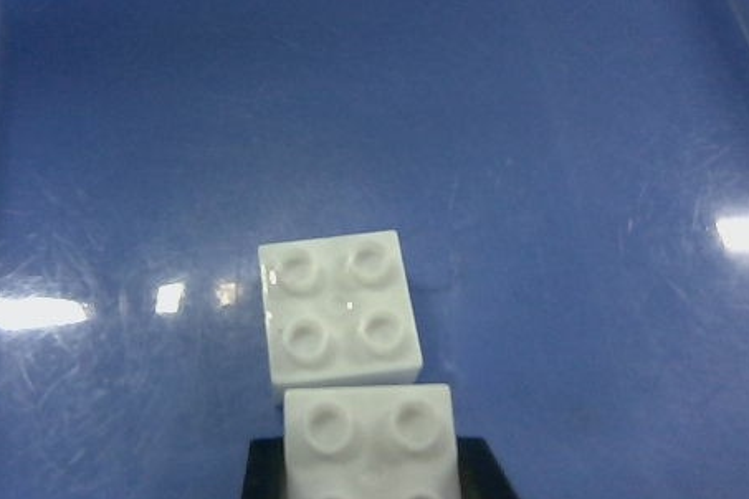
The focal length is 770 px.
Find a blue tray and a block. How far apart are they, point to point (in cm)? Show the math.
Blue tray: pixel (156, 45), depth ~ 22.2 cm
Block: pixel (369, 450), depth ~ 14.4 cm
Gap in the image plane ~ 10.8 cm
Depth gap = 22.2 - 14.4 = 7.8 cm
Straight-line distance = sqrt(gap in the image plane**2 + depth gap**2) = sqrt(10.8**2 + 7.8**2) = 13.3 cm
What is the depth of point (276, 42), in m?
0.223
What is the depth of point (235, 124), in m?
0.210
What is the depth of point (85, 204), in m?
0.199
